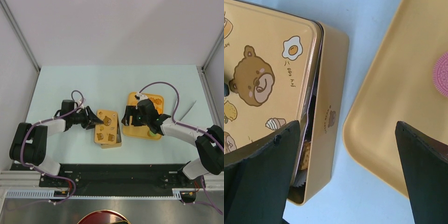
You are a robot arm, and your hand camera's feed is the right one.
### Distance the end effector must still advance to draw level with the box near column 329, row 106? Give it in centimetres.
4.5 centimetres.

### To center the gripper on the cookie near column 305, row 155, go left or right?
Left.

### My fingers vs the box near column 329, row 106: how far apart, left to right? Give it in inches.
Left by 0.8 inches.

